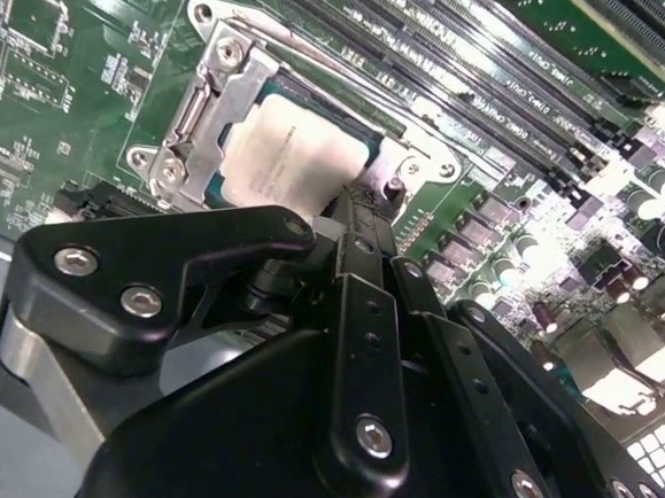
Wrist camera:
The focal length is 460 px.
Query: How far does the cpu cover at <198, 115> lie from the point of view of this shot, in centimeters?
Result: The camera is 14.7cm from the cpu cover at <198, 115>.
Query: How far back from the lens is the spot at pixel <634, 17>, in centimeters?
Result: Approximately 12.5cm.
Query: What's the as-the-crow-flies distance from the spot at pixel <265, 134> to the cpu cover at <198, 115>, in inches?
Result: roughly 0.9in
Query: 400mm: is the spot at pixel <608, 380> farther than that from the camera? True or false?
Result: false
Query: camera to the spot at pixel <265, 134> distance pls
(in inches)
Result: Somewhere near 5.8in.
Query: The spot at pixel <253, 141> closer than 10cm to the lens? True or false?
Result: false
